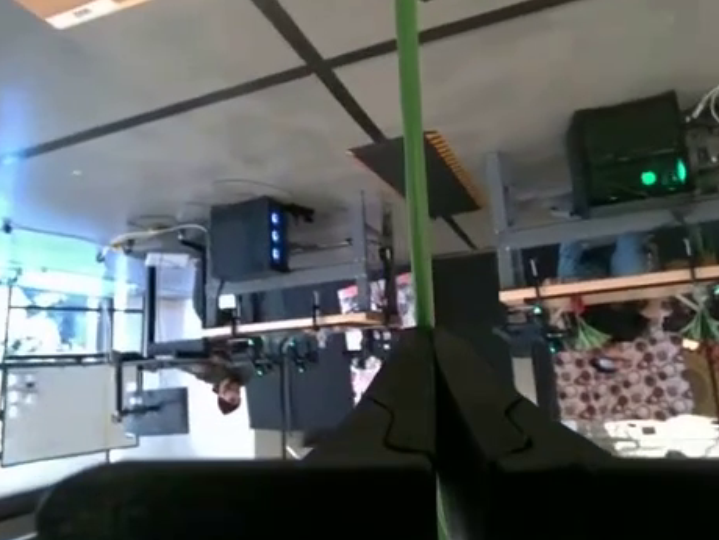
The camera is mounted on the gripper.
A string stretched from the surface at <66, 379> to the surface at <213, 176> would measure 2.32 m.
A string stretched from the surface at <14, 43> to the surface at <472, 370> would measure 2.14 m.
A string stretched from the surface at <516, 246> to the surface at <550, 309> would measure 0.49 m.
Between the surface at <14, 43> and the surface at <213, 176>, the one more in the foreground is the surface at <14, 43>.
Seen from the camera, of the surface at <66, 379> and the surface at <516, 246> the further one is the surface at <66, 379>.
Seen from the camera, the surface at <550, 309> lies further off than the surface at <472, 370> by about 2.80 m.
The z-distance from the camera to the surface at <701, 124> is 2.37 m.
